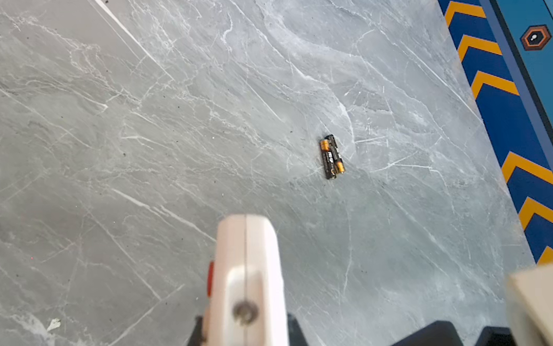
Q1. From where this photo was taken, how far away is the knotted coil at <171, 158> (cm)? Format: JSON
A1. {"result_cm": null}

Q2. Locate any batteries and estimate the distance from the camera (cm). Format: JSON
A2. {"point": [331, 157], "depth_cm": 41.0}

